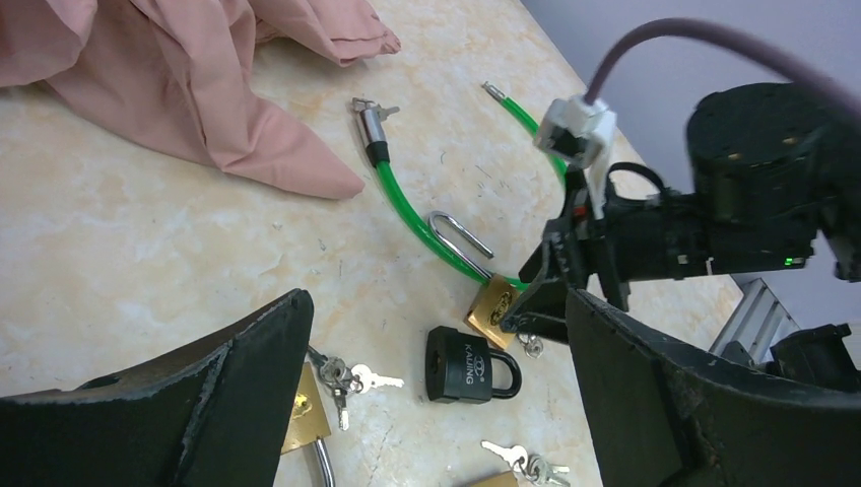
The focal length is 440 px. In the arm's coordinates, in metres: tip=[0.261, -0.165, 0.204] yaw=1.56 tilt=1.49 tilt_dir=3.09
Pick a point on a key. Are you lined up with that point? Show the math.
Key: pixel (369, 380)
Going straight down, the gripper lands at: (312, 415)
Offset right in the picture ~ 0.040 m
Offset up in the picture ~ 0.031 m
Picture right, in the arm's axes = (cos(yaw), sin(yaw)) = (cos(1.56), sin(1.56)) = (0.011, 1.000)
Picture up, in the arm's axes = (-sin(yaw), cos(yaw)) = (-1.000, 0.011)
Move = offset right * picture right + offset up * picture up = 0.040 * (0.011, 1.000) + 0.031 * (-1.000, 0.011) = (-0.031, 0.040) m
Target = tip + move = (0.261, -0.165) + (-0.031, 0.040) = (0.230, -0.125) m
Distance to move = sqrt((-0.031)**2 + 0.040**2) = 0.051 m
Lined up (within 0.02 m)? 0.051 >= 0.02, so no
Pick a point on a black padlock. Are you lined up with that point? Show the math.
Black padlock: pixel (458, 354)
Going straight down, the gripper lands at: (312, 415)
Offset right in the picture ~ 0.102 m
Offset up in the picture ~ 0.054 m
Picture right, in the arm's axes = (cos(yaw), sin(yaw)) = (cos(1.56), sin(1.56)) = (0.011, 1.000)
Picture up, in the arm's axes = (-sin(yaw), cos(yaw)) = (-1.000, 0.011)
Move = offset right * picture right + offset up * picture up = 0.102 * (0.011, 1.000) + 0.054 * (-1.000, 0.011) = (-0.053, 0.103) m
Target = tip + move = (0.261, -0.165) + (-0.053, 0.103) = (0.208, -0.062) m
Distance to move = sqrt((-0.053)**2 + 0.103**2) = 0.116 m
Lined up (within 0.02 m)? 0.116 >= 0.02, so no
